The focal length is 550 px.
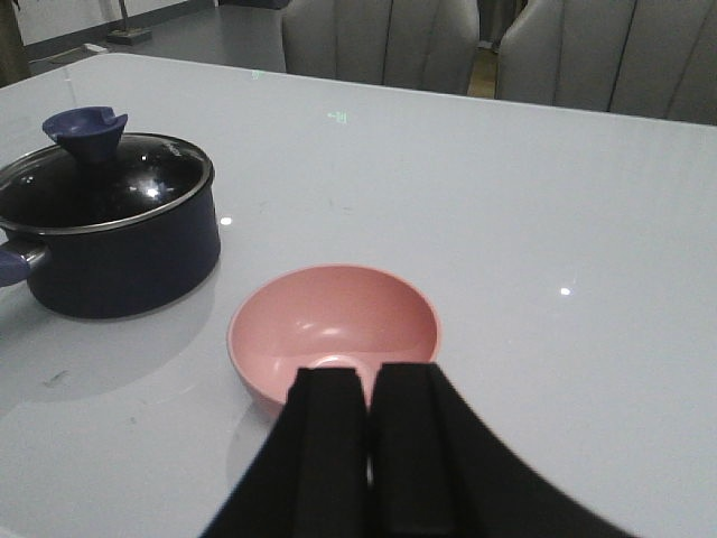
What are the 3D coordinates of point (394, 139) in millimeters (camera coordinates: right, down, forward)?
(52, -156, 740)

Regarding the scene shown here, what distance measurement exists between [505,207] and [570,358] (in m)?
0.221

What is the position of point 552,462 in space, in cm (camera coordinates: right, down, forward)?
(11.9, 12.5, 33.7)

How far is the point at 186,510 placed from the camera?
31.4 centimetres

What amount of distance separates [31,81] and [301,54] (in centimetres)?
59.2

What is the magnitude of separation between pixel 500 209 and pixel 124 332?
38.3 cm

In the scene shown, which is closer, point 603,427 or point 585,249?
point 603,427

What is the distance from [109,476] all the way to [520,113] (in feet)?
2.309

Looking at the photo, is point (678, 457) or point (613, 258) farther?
point (613, 258)

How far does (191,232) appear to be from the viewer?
44.3cm

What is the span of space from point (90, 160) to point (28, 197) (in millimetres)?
55

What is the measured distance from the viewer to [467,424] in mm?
90

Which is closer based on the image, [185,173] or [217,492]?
[217,492]

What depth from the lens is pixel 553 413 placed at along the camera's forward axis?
14.43 inches

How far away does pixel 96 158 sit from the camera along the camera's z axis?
428mm

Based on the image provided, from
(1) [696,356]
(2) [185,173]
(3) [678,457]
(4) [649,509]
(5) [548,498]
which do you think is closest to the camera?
(5) [548,498]

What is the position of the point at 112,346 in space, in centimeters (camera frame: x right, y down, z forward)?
(-18.5, 6.9, 42.2)

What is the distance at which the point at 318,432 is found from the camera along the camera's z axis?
0.290 feet

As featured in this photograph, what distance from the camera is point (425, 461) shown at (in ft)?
0.279

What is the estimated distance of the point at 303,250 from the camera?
20.70 inches

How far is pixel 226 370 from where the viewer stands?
15.80 inches

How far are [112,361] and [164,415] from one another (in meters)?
0.071

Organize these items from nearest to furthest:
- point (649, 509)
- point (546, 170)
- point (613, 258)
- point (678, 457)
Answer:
point (649, 509) → point (678, 457) → point (613, 258) → point (546, 170)
